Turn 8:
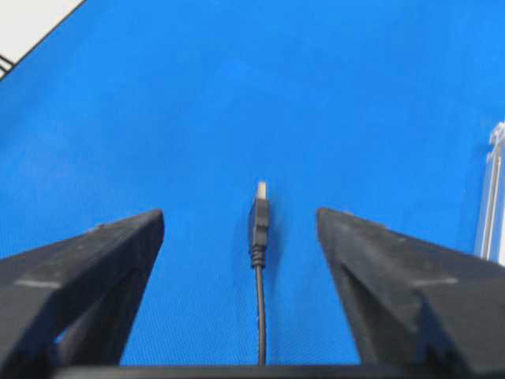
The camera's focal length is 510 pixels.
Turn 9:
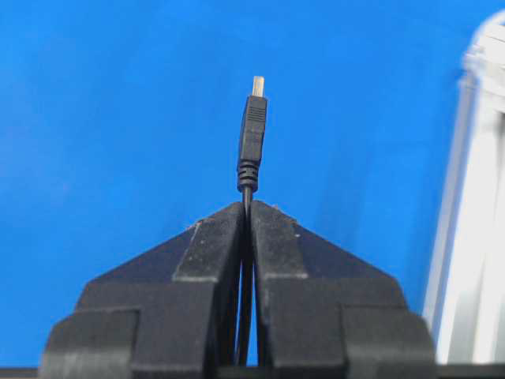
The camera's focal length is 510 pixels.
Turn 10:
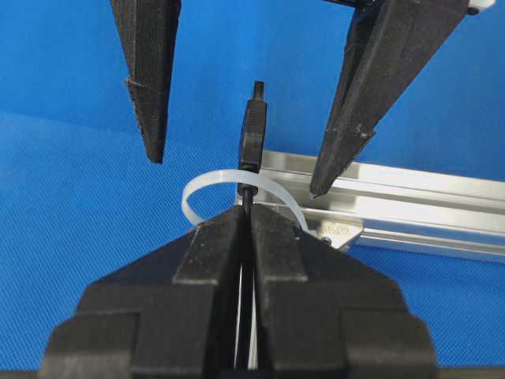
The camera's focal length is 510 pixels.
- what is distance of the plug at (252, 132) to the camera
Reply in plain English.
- 165 millimeters.
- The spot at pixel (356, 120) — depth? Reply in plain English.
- It's roughly 139 millimeters from the lens.
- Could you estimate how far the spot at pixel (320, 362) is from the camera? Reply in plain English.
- The depth is 78 millimeters.
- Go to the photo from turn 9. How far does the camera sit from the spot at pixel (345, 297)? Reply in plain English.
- Close to 86 millimeters.
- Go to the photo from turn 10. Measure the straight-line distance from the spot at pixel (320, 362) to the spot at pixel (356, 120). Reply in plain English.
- About 78 millimeters.
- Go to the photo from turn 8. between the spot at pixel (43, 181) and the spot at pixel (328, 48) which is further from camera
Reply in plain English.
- It's the spot at pixel (328, 48).
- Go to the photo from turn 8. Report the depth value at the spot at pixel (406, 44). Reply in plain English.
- 361 millimeters.
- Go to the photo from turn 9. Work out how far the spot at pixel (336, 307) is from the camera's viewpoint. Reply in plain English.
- Approximately 83 millimeters.
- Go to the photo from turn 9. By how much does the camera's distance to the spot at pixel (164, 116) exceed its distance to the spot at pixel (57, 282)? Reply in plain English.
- Looks like 41 millimeters.
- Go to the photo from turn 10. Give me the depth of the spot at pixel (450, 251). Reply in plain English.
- It's roughly 230 millimeters from the lens.
